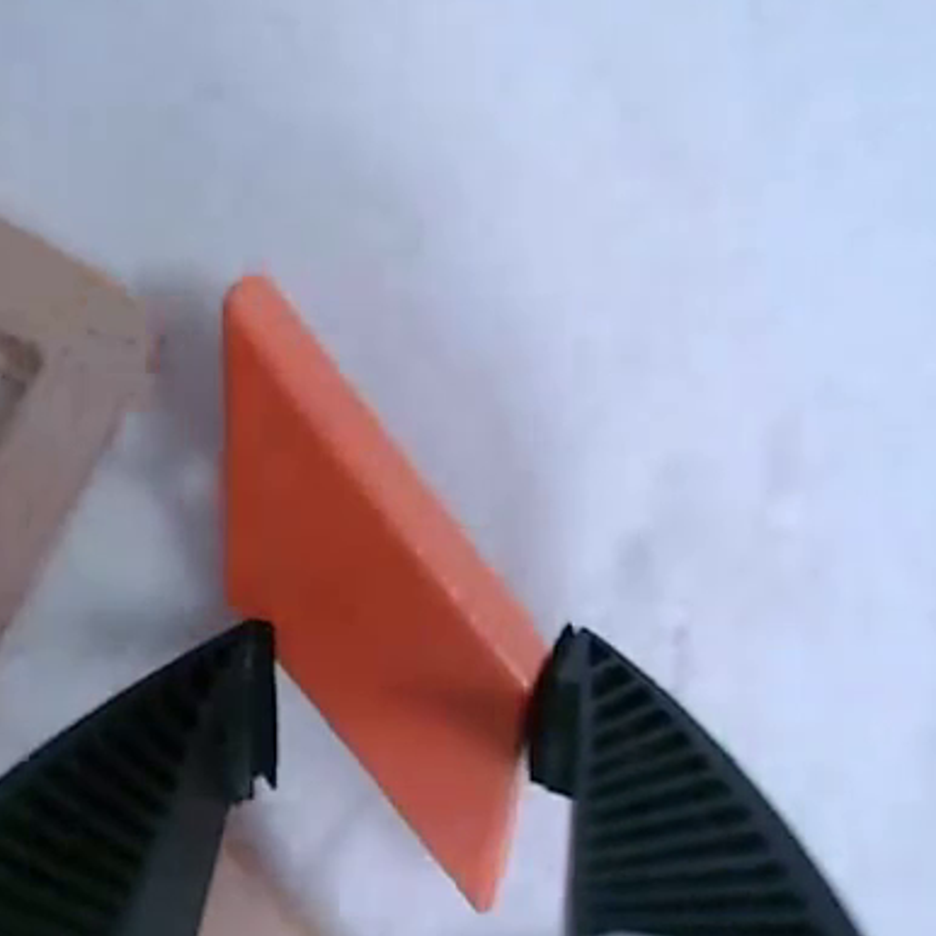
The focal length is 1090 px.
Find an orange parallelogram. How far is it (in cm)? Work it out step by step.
Position in the image: (406, 636)
Edge pixels: (279, 659), (455, 525)
Size in pixels = √((455 - 279)² + (659 - 525)²) = 221 px
Actual size ≈ 2.5 cm
Distance from the camera = focal length × actual size / size in pixels = 1090 × 2.5 / 221 = 12.3 cm
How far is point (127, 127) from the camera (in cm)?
11.1
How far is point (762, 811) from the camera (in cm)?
9.2
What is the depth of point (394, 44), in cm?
11.1
